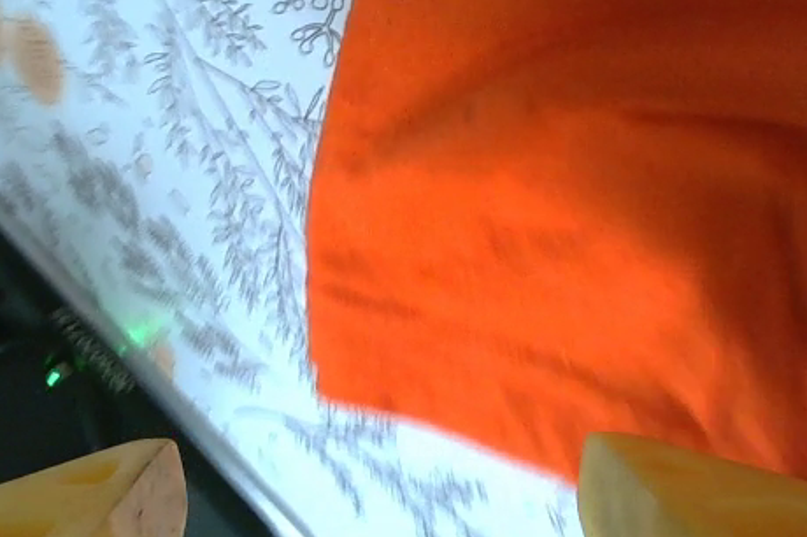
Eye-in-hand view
Input: Is the robot's tool lined up with the orange fabric near <620, 197>, allowing 2.9 cm of error?
Output: No.
Input: The orange fabric near <620, 197> is how far from the camera? Answer in a sentence.
Output: It's 11.3 cm away.
